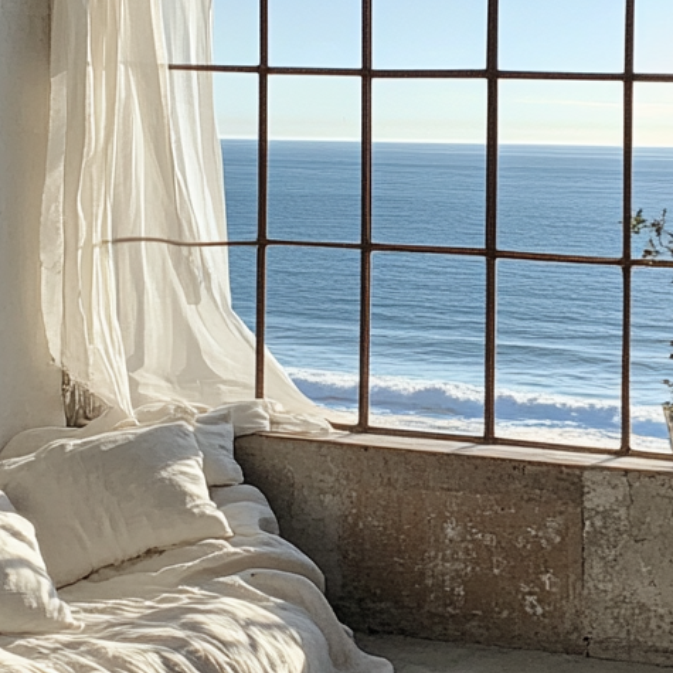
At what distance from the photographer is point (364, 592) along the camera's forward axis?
5.59m

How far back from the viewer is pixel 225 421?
18.7ft

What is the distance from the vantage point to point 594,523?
5.24 metres

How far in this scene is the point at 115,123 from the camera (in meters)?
5.76

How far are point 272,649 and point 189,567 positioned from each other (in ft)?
1.63

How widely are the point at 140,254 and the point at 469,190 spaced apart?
2284cm

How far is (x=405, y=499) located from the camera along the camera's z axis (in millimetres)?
5497

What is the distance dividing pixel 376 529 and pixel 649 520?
0.93 metres

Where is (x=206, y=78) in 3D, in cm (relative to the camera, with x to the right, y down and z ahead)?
(-47, -93, 590)

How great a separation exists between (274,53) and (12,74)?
22.3 meters

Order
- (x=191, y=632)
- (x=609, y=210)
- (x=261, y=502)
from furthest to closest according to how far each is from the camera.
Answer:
(x=609, y=210) > (x=261, y=502) > (x=191, y=632)

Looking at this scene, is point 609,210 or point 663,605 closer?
point 663,605

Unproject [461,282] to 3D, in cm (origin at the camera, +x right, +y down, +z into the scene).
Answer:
(216, -93, 2840)

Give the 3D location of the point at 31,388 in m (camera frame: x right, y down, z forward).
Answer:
(-1.05, 0.18, 5.78)

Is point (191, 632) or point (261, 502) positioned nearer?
point (191, 632)

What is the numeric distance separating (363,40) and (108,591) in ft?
6.64

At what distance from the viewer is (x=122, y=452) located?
532 centimetres

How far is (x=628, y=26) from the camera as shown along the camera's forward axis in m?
5.53

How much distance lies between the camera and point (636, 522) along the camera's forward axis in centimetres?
518

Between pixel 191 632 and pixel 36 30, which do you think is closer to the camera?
pixel 191 632

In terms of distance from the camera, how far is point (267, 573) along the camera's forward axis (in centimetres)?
510

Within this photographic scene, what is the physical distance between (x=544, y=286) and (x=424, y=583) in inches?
924

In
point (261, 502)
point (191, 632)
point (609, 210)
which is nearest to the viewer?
point (191, 632)
